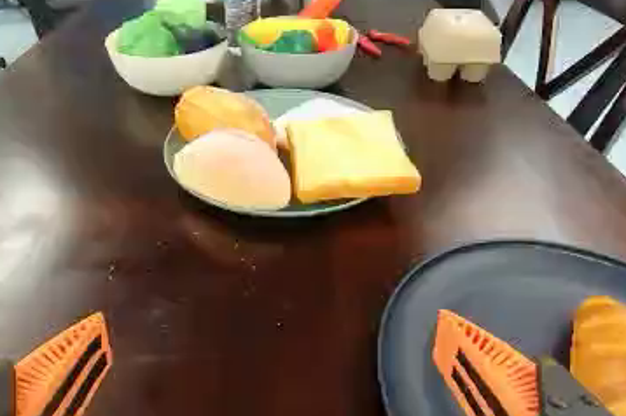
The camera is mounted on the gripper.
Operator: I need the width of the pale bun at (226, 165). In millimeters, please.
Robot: Roughly 68 millimetres
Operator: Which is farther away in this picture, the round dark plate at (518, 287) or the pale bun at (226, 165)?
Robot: The pale bun
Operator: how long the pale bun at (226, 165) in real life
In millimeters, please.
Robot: Roughly 102 millimetres
